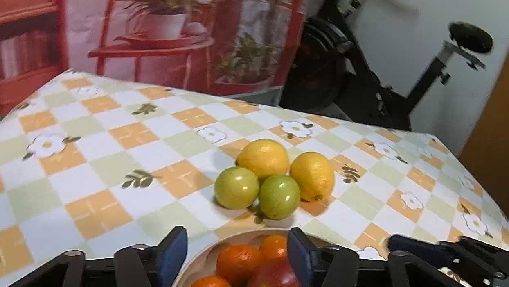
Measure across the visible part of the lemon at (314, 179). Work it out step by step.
Real size ≈ 5.9 cm
Opposite edges: (302, 154), (324, 198)
Size in the image = √((324 − 302)² + (198 − 154)²) = 49 px
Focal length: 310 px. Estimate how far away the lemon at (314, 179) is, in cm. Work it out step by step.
Distance from the camera = focal length × real size / size in the image = 310 × 5.9 / 49 = 37.3 cm
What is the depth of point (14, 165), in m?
0.31
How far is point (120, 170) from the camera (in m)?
0.35
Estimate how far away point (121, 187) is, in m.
0.33
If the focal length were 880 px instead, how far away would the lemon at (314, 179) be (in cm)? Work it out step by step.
Distance from the camera = focal length × real size / size in the image = 880 × 5.9 / 49 = 106.0 cm
